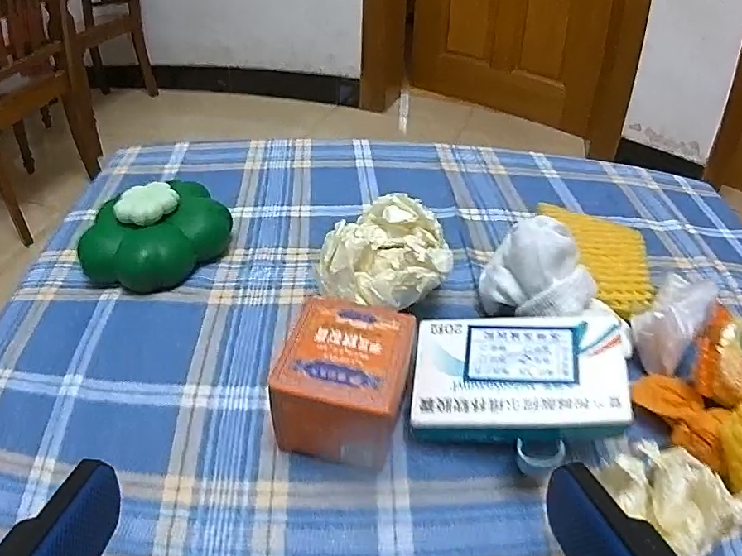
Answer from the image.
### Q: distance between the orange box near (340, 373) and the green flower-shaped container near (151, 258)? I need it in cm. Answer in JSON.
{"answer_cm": 14.2}

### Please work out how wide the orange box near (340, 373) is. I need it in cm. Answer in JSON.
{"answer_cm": 4.7}

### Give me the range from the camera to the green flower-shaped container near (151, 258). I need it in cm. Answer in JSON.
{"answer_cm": 26.3}

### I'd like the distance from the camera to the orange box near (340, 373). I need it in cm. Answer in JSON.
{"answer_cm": 17.8}

